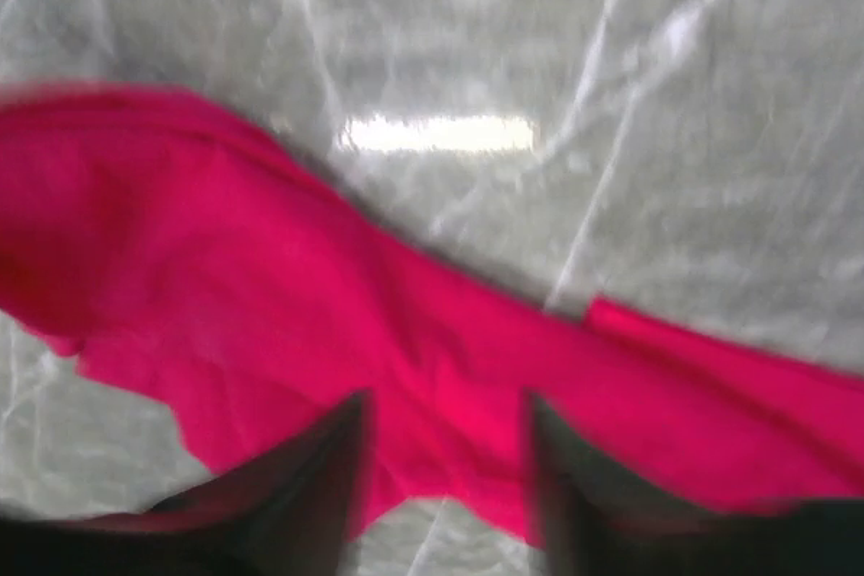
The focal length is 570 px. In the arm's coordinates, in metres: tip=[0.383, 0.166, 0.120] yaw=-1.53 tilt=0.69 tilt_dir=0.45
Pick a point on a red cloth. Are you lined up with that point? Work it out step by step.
Red cloth: pixel (166, 247)
Spot straight below the gripper: (524, 327)
Gap right in the image: about -0.155 m
Gap up in the image: about 0.029 m
Image right, in the arm's axes = (cos(yaw), sin(yaw)) = (cos(-1.53), sin(-1.53)) = (0.041, -0.999)
Image up, in the arm's axes = (-sin(yaw), cos(yaw)) = (0.999, 0.041)
Move = gap right * image right + gap up * image up = -0.155 * (0.041, -0.999) + 0.029 * (0.999, 0.041) = (0.023, 0.156) m
Goal = tip + move = (0.383, 0.166) + (0.023, 0.156) = (0.406, 0.322) m
Distance to move = sqrt(0.023^2 + 0.156^2) = 0.158 m
Lined up (within 0.02 m)? 0.158 >= 0.02, so no
